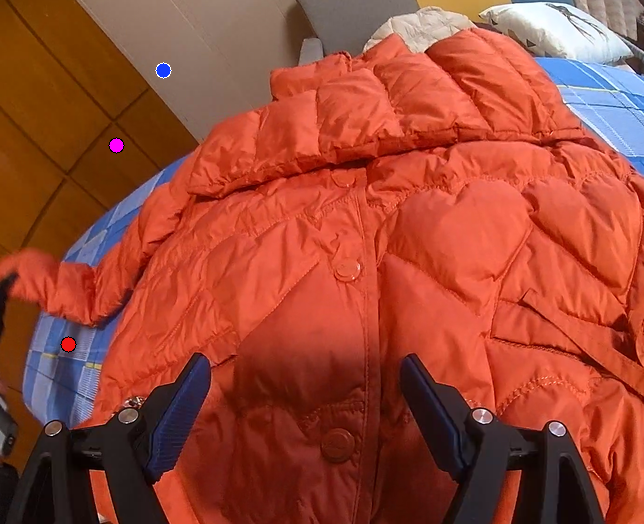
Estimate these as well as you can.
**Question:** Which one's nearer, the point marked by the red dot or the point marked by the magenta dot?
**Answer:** the point marked by the red dot

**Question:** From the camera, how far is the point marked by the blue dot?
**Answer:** 1.109 m

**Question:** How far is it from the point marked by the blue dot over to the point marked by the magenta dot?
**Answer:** 0.517 m

